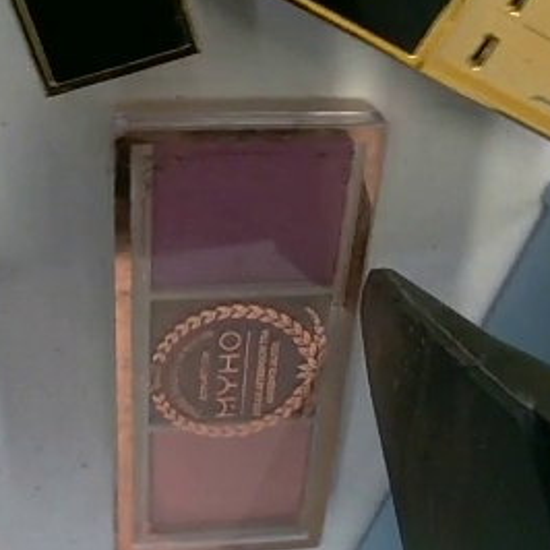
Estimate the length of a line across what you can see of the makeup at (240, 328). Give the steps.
True span: about 4.4 cm
Edges: (118, 328), (350, 328)
Span in the image = 350 - 118 = 232 px
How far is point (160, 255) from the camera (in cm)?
14.3
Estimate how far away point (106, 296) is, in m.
0.155
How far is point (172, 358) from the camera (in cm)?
15.5
